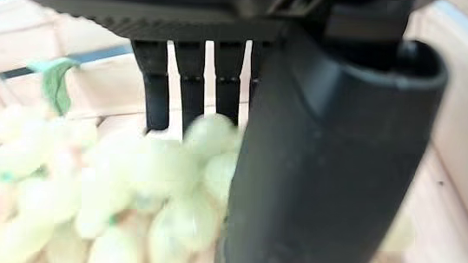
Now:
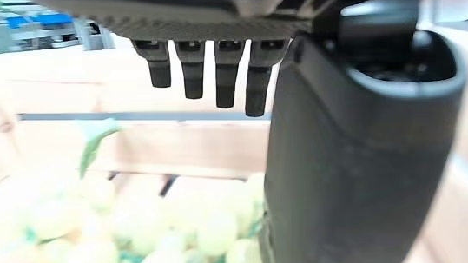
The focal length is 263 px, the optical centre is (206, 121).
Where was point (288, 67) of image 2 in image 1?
on the gripper
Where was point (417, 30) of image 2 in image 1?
on the gripper
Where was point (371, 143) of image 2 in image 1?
on the gripper
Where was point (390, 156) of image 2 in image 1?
on the gripper
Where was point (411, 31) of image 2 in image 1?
on the gripper
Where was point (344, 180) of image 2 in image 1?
on the gripper
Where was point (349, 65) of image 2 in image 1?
on the gripper
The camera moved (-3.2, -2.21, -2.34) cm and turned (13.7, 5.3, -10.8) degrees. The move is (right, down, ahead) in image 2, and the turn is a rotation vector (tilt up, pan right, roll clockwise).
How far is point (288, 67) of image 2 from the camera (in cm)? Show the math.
Same point in image 1: it moves with the camera, so can't triangulate
Estimated depth ≈ 6.1 cm
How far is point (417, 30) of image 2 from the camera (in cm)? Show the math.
Same point in image 1: it moves with the camera, so can't triangulate
Estimated depth ≈ 5.3 cm
